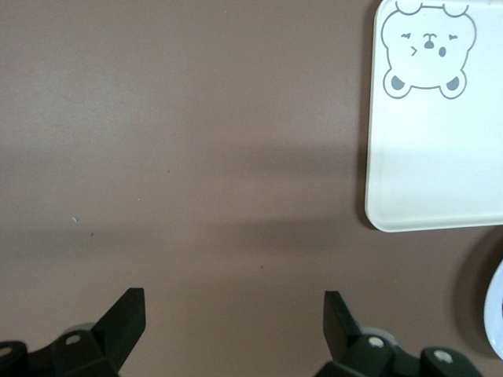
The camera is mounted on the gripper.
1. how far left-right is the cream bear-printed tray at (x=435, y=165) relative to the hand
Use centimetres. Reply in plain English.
The horizontal offset in the image from the tool tip to the cream bear-printed tray is 22.9 cm right.
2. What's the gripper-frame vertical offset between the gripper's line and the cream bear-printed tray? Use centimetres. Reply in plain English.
In tool coordinates, the vertical delta from the gripper's pointing axis to the cream bear-printed tray is 7.6 cm up.
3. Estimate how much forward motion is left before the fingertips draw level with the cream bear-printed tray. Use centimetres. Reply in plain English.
The remaining forward travel before the fingers are even with the cream bear-printed tray is 20.8 cm.
